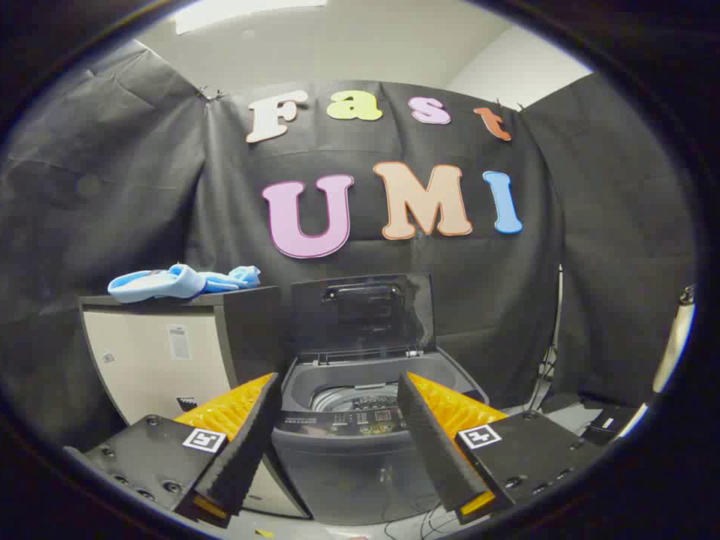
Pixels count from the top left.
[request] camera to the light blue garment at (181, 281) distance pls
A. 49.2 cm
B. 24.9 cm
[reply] B
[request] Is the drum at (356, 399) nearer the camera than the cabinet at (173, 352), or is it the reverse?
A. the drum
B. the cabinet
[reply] B
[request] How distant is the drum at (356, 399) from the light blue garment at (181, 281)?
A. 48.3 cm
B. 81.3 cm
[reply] A
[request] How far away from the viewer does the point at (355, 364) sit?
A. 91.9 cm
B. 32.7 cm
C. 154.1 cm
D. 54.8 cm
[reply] D
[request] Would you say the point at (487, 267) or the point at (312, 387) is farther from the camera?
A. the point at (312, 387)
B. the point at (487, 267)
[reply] B
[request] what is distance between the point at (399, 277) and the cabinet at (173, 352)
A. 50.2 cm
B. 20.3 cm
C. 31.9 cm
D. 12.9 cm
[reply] A
